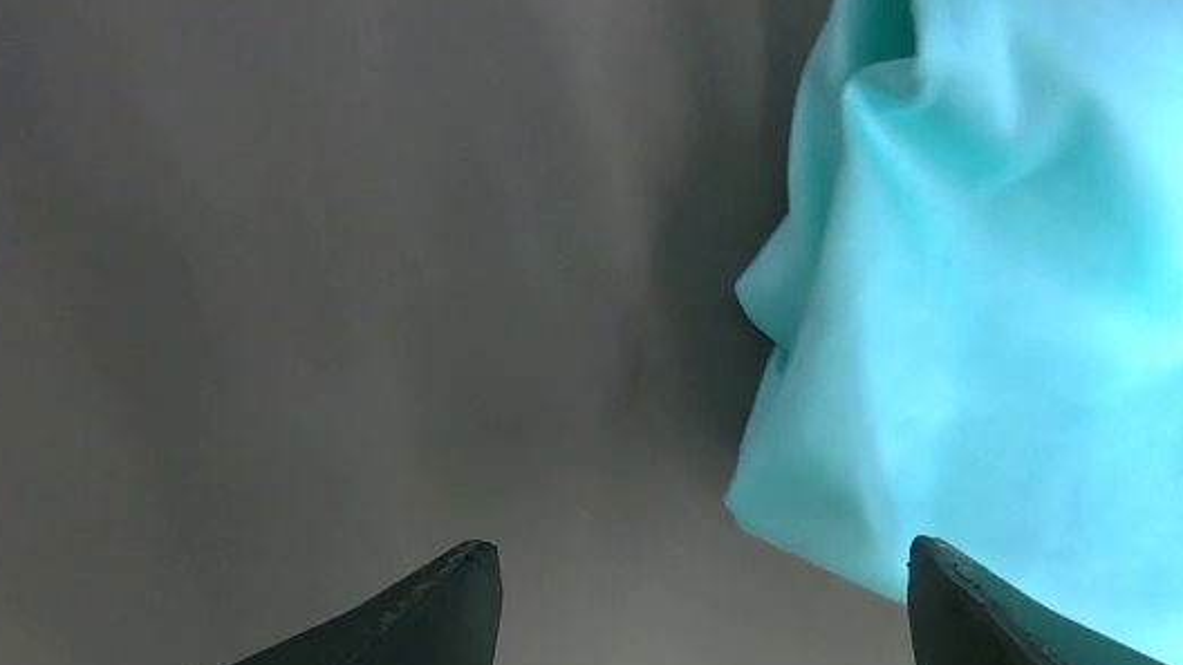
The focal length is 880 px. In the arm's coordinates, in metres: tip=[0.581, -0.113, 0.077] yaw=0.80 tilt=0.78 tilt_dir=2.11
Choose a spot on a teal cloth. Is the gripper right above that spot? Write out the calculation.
Teal cloth: at (1074, 289)
Going straight down, the gripper lands at: (652, 513)
Gap right in the image: about 0.073 m
Gap up in the image: about 0.047 m
Image right, in the arm's axes = (cos(yaw), sin(yaw)) = (cos(0.80), sin(0.80)) = (0.697, 0.717)
Image up, in the arm's axes = (-sin(yaw), cos(yaw)) = (-0.717, 0.697)
Move = gap right * image right + gap up * image up = 0.073 * (0.697, 0.717) + 0.047 * (-0.717, 0.697) = (0.017, 0.085) m
New position = tip + move = (0.581, -0.113) + (0.017, 0.085) = (0.598, -0.028) m
Length of the move = sqrt(0.017^2 + 0.085^2) = 0.087 m
Lined up (within 0.02 m)? 0.087 >= 0.02, so no
